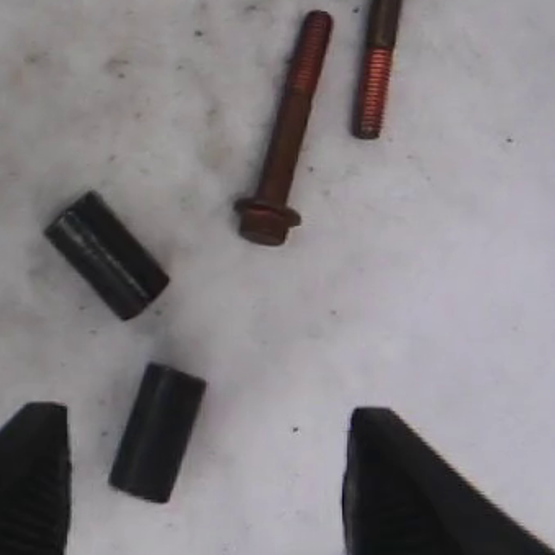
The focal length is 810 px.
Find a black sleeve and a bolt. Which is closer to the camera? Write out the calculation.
Black sleeve: pixel (159, 433), depth: about 21.4 cm
Bolt: pixel (282, 126), depth: about 23.9 cm
Comparison: 21.4 < 23.9
Closer to the camera: black sleeve
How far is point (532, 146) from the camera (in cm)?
27.7
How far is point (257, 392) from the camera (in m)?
0.24
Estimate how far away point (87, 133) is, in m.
0.23
